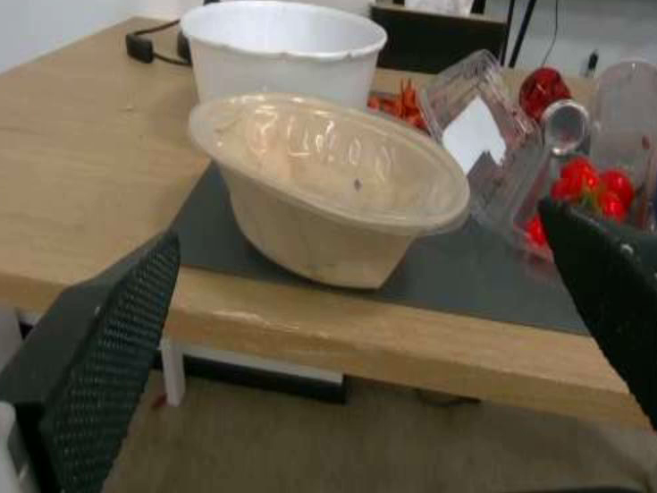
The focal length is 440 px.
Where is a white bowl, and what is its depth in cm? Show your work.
Pixel: (327, 61)
Opposite edges: (190, 49), (376, 57)
Apparent size = sqrt((376 - 190)^2 + (57 - 49)^2) = 186 px
Real size: about 17.4 cm
Depth = focal length * real size / apparent size = 440 * 17.4 / 186 = 41.2 cm
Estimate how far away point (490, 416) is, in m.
1.151
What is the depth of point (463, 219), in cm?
25.4
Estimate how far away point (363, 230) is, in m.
0.250
